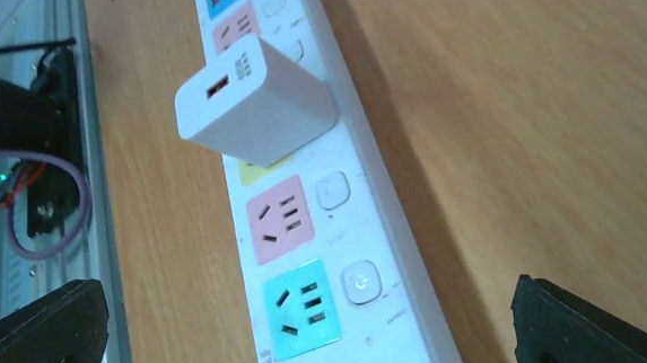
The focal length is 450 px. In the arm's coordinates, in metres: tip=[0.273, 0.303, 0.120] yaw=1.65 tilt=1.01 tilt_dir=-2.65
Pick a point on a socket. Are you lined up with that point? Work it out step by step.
Socket: at (304, 324)
Spot straight below the gripper: (437, 322)
Gap right in the picture ≈ -0.054 m
Gap up in the picture ≈ 0.001 m
Picture right, in the arm's axes = (cos(yaw), sin(yaw)) = (cos(1.65), sin(1.65)) = (-0.079, 0.997)
Picture up, in the arm's axes = (-sin(yaw), cos(yaw)) = (-0.997, -0.079)
Move = gap right × picture right + gap up × picture up = -0.054 × (-0.079, 0.997) + 0.001 × (-0.997, -0.079) = (0.003, -0.054) m
Target = tip + move = (0.273, 0.303) + (0.003, -0.054) = (0.276, 0.249) m
Distance to move = √(0.003² + (-0.054)²) = 0.054 m
Lined up (within 0.02 m)? 0.054 ≥ 0.02, so no
